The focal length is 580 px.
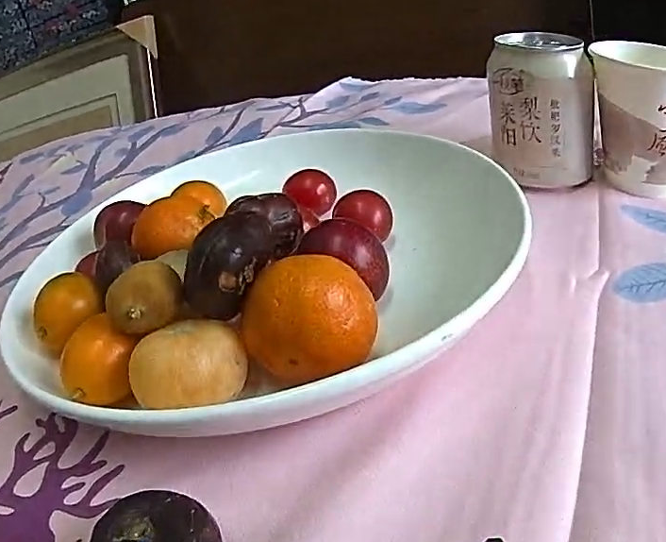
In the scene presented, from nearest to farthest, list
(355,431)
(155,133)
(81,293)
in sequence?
(355,431) < (81,293) < (155,133)

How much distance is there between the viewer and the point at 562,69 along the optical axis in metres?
0.296

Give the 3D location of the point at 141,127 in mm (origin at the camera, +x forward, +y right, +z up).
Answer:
(597, -202, 162)

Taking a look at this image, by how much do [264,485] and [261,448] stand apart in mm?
17

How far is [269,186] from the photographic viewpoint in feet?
1.201

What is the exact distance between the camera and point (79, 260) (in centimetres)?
31.7

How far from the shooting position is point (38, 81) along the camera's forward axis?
1200 mm

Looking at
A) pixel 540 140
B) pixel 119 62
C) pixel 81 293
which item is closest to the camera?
pixel 81 293

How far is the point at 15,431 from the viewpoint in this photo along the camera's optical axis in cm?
22.7

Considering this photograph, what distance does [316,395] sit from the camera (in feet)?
0.549

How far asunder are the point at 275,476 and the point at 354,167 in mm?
218

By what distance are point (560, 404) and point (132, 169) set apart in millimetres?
426

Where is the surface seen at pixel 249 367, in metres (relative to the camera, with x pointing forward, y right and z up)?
(0.208, -0.030, -0.035)

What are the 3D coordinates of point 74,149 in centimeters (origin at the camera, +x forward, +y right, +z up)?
(58.2, -27.5, 14.3)

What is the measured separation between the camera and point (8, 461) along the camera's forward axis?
212 millimetres

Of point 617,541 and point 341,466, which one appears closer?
point 617,541

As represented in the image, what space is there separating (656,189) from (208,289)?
265mm

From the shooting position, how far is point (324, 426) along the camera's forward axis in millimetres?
201

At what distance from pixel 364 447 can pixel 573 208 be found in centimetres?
19.9

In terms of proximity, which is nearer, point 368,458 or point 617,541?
point 617,541

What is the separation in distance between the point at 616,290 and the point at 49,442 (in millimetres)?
256

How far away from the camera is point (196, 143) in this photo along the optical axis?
0.508 metres

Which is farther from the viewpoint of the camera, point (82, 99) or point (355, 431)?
point (82, 99)
